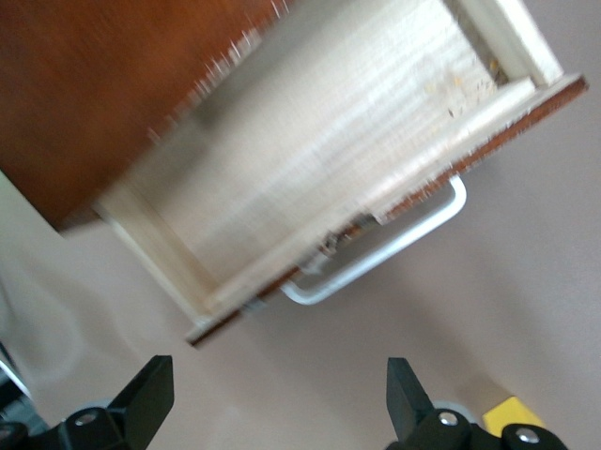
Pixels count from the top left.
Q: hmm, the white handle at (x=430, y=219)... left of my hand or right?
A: Right.
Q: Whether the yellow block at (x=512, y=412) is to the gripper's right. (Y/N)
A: Y.
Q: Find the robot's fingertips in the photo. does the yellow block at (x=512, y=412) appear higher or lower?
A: Lower.
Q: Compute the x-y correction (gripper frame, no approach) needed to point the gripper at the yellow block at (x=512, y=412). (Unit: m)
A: Right 0.269 m, down 0.189 m.
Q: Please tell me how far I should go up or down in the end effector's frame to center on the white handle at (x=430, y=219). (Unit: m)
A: Up 0.059 m.
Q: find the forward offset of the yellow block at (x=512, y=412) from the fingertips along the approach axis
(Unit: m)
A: About 0.268 m.
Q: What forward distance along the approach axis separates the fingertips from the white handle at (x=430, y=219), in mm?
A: About 119 mm.
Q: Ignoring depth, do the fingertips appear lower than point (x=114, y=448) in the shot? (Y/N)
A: N.
